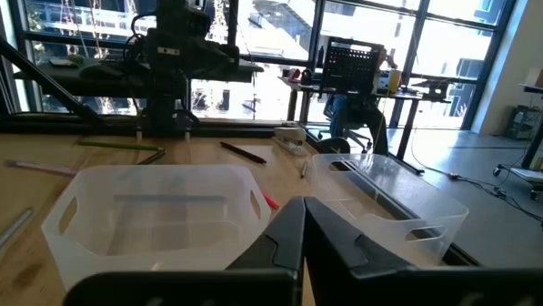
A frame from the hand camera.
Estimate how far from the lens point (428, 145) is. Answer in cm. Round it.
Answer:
410 cm
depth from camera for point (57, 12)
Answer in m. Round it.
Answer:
3.05 m
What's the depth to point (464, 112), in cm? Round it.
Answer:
494 cm
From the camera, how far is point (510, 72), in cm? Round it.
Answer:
460 cm
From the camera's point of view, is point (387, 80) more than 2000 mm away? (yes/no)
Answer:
yes
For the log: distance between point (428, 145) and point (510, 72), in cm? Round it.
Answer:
204 cm
